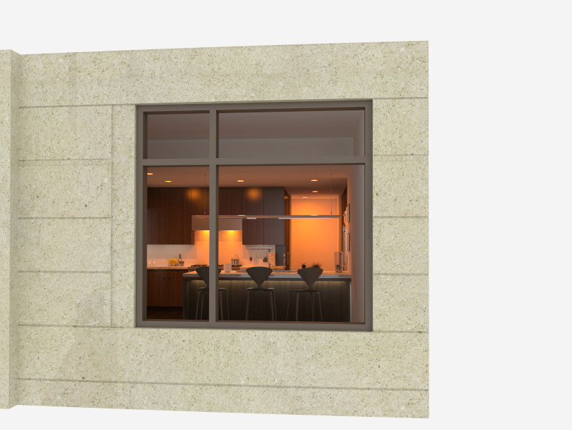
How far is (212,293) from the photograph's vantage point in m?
5.96

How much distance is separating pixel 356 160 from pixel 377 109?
0.51 metres

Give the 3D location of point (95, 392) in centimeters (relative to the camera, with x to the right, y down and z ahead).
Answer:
(-188, 174, 594)

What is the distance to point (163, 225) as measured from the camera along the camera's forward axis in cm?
1296

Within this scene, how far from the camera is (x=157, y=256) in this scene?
13.2m

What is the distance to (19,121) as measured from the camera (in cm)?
614

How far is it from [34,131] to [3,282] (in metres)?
1.53

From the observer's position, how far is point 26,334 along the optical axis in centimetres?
604

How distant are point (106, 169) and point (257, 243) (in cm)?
699

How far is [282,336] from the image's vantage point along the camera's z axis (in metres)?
5.81

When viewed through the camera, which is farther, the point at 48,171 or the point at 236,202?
the point at 236,202

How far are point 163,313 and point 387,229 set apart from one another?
7.51 metres

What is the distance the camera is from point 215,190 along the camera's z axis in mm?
6007

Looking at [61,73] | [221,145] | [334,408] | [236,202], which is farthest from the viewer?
[236,202]

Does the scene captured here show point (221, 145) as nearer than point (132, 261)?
No

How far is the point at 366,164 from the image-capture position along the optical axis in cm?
591

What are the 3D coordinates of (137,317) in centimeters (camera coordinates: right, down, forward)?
(-147, 101, 601)

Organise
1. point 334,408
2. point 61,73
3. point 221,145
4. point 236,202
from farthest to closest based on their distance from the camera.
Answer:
point 236,202
point 221,145
point 61,73
point 334,408

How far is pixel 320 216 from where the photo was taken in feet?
34.0

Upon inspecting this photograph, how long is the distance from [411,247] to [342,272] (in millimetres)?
4618

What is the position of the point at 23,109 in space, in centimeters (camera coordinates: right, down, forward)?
(-264, -106, 614)

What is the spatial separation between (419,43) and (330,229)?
1093 cm

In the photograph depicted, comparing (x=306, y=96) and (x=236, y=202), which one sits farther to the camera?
(x=236, y=202)
